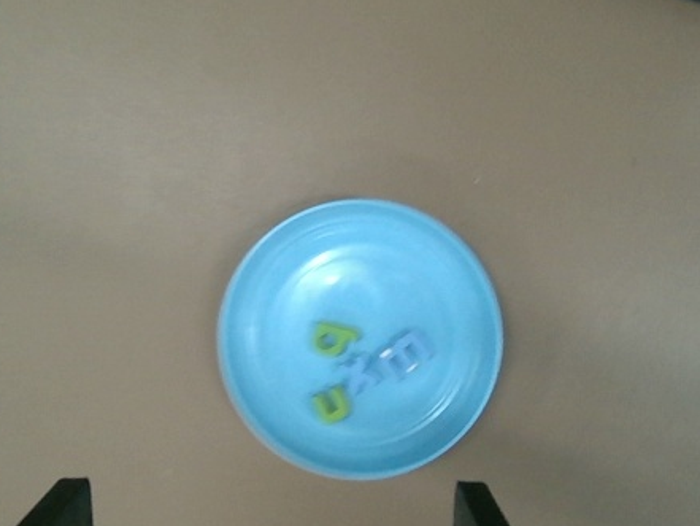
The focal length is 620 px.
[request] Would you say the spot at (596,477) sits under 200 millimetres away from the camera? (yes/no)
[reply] No
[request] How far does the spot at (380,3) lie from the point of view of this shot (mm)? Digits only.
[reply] 458
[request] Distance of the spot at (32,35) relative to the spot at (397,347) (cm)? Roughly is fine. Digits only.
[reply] 37
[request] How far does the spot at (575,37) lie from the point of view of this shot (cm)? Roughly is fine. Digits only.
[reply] 45
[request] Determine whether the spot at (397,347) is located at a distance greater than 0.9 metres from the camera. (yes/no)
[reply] No
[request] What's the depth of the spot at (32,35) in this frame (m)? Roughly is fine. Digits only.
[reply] 0.47
